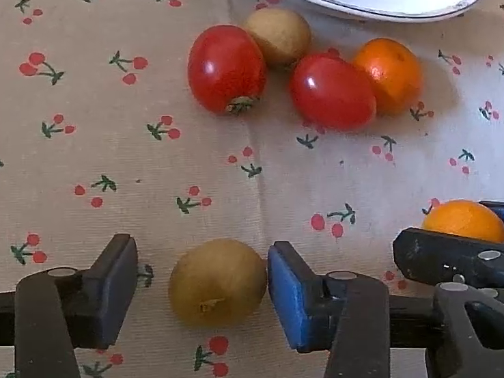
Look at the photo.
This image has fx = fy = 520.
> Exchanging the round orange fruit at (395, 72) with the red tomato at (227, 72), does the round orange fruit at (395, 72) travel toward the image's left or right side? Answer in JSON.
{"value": "left"}
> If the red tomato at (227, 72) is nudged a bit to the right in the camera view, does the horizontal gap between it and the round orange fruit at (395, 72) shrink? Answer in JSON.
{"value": "yes"}
